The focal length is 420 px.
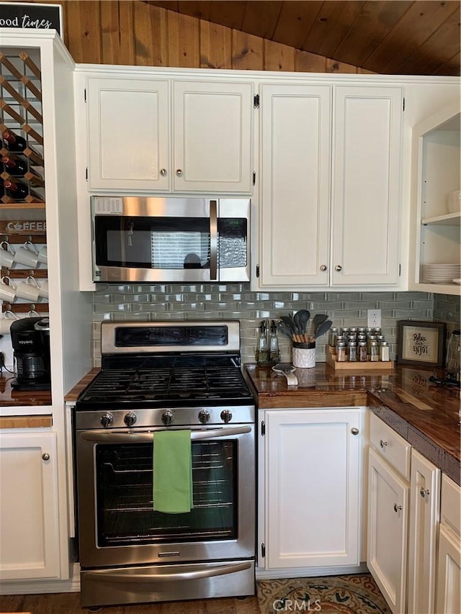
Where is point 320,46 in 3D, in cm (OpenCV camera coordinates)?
(47, -136, 220)

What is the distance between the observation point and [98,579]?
1818 mm

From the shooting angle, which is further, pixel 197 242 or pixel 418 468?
pixel 197 242

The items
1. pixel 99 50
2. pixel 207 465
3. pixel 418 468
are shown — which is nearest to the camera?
pixel 418 468

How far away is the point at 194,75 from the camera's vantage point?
6.65ft

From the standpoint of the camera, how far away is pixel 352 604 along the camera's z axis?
6.05ft

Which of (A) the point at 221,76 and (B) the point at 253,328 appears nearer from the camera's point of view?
(A) the point at 221,76

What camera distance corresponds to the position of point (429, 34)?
6.33 ft

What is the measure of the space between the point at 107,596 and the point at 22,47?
234cm

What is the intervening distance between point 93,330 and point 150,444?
2.78 ft

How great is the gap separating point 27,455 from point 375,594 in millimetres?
1662

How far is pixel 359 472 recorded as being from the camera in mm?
1907

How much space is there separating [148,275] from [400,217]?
51.7 inches

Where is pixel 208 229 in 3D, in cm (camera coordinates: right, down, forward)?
(-11, -37, 202)

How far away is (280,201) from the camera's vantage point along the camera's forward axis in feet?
6.91

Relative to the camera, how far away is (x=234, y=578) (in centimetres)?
188

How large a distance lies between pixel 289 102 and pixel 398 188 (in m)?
0.70

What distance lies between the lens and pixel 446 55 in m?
2.06

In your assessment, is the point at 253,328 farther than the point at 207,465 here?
Yes

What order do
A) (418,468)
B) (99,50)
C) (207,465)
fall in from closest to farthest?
(418,468), (207,465), (99,50)

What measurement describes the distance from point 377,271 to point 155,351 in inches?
49.7

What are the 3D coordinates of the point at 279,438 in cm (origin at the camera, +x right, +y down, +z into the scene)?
(22, 58, 187)

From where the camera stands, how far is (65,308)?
1855 millimetres
